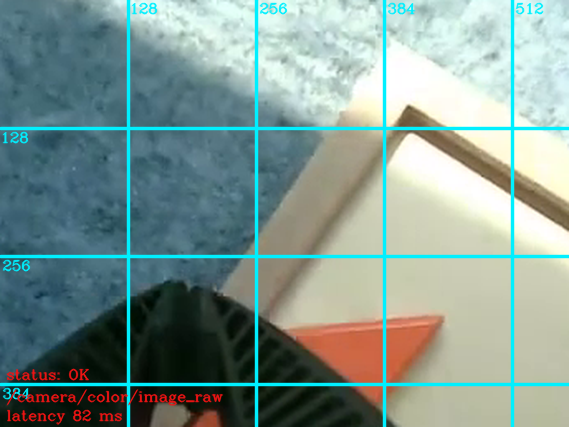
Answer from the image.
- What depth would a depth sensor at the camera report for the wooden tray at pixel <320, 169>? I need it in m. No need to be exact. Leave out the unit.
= 0.16
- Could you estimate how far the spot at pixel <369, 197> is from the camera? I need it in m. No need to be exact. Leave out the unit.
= 0.16
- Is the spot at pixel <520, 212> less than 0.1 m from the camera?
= no
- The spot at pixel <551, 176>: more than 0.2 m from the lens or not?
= no
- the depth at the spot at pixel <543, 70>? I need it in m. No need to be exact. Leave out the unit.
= 0.16
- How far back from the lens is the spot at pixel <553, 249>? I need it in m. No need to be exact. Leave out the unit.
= 0.15
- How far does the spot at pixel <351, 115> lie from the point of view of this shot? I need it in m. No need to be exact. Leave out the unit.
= 0.16
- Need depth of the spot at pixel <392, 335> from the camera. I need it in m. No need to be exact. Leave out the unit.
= 0.15
